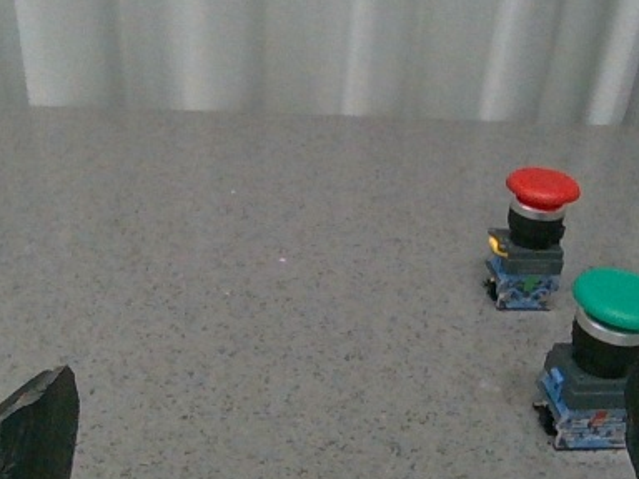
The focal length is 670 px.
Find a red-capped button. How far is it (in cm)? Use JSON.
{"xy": [543, 190], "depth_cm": 35.0}
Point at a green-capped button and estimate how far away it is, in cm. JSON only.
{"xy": [624, 300], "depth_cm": 26.1}
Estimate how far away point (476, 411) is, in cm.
30.9
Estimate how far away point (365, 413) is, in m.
0.307
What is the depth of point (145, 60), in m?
0.668
